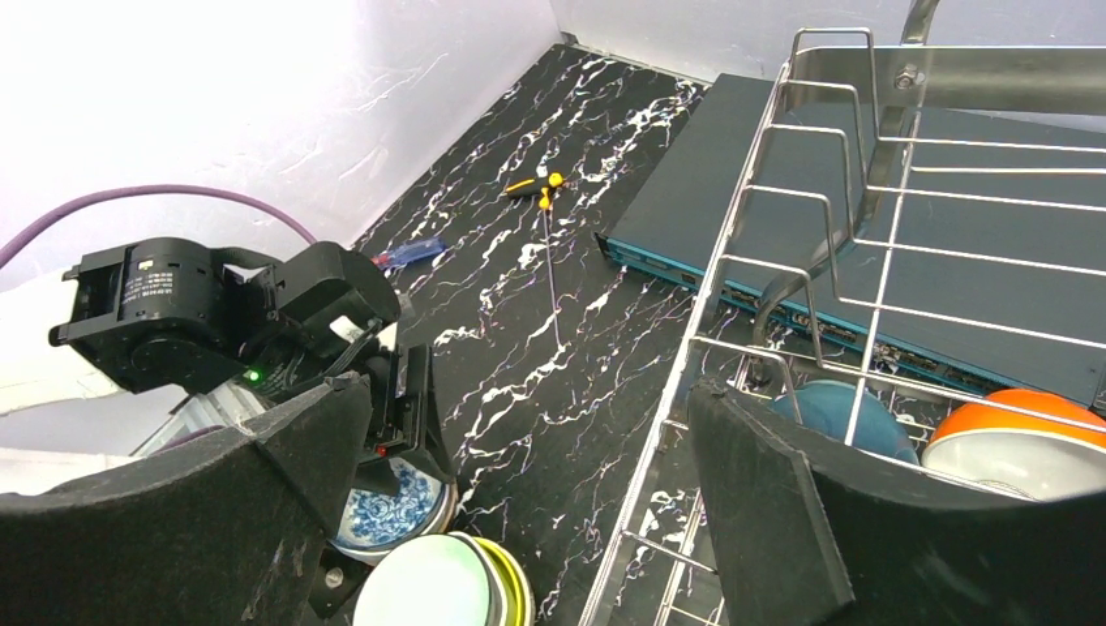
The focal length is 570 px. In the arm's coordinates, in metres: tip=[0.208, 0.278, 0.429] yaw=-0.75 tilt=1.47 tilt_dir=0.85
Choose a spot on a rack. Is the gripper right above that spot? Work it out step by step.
Rack: pixel (888, 78)
Spot straight below the gripper: (693, 596)
Error right in the image ≈ 0.142 m
Error up in the image ≈ 0.146 m
Image right, in the arm's axes = (cos(yaw), sin(yaw)) = (cos(-0.75), sin(-0.75)) = (0.732, -0.682)
Image up, in the arm's axes = (-sin(yaw), cos(yaw)) = (0.682, 0.732)
Move = error right × image right + error up × image up = 0.142 × (0.732, -0.682) + 0.146 × (0.682, 0.732) = (0.204, 0.010) m
New position = tip + move = (0.208, 0.278) + (0.204, 0.010) = (0.412, 0.288) m
Length of the move = √(0.204² + 0.010²) = 0.204 m
Lined up (within 0.02 m)? 0.204 ≥ 0.02, so no
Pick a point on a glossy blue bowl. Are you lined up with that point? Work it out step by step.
Glossy blue bowl: pixel (823, 397)
Spot straight below the gripper: (693, 596)
Error right in the image ≈ 0.122 m
Error up in the image ≈ 0.105 m
Image right, in the arm's axes = (cos(yaw), sin(yaw)) = (cos(-0.75), sin(-0.75)) = (0.732, -0.682)
Image up, in the arm's axes = (-sin(yaw), cos(yaw)) = (0.682, 0.732)
Move = error right × image right + error up × image up = 0.122 × (0.732, -0.682) + 0.105 × (0.682, 0.732) = (0.161, -0.006) m
New position = tip + move = (0.208, 0.278) + (0.161, -0.006) = (0.369, 0.272) m
Length of the move = √(0.161² + (-0.006)²) = 0.161 m
Lined up (within 0.02 m)? 0.161 ≥ 0.02, so no
